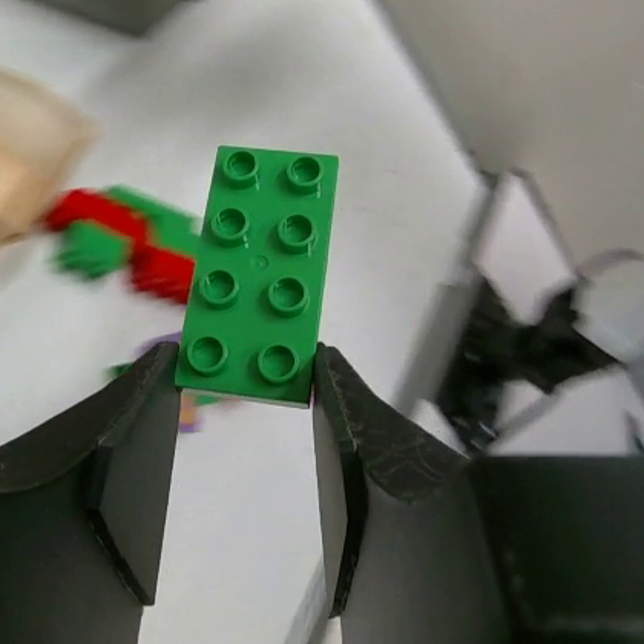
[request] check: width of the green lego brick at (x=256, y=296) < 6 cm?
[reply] yep
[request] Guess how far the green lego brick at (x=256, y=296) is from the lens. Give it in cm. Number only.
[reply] 14.2
